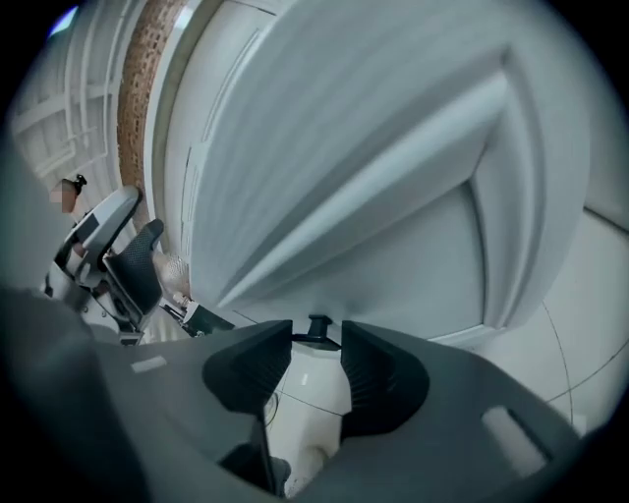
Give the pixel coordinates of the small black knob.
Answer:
[317,327]

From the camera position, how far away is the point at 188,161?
0.24 m

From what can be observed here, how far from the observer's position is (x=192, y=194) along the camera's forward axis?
31.1cm

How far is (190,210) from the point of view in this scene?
0.36m
